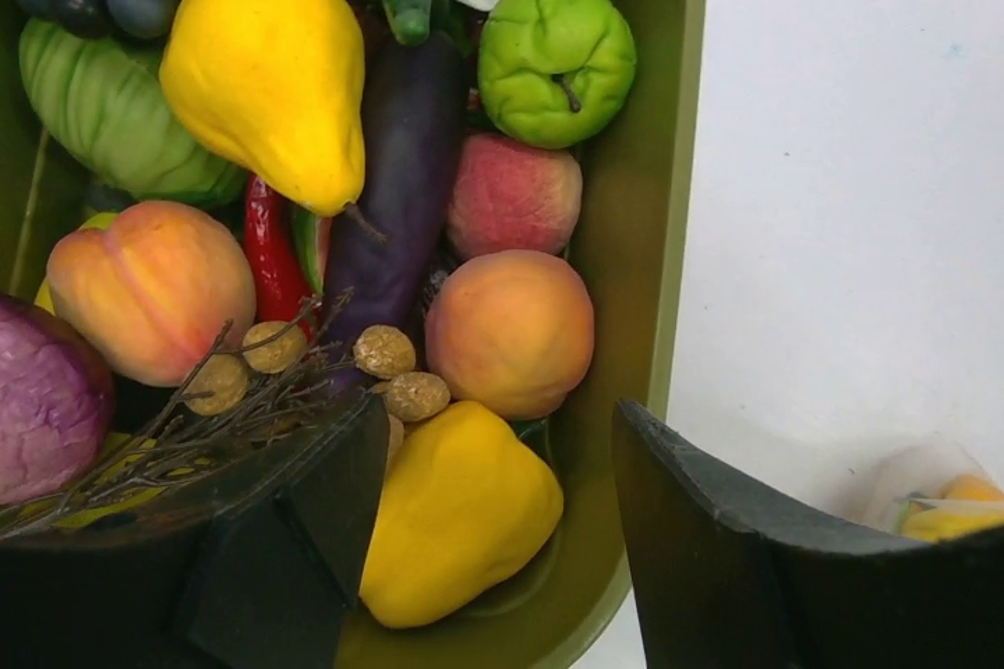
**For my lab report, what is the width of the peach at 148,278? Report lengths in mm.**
about 64mm

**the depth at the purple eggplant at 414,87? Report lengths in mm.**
about 244mm

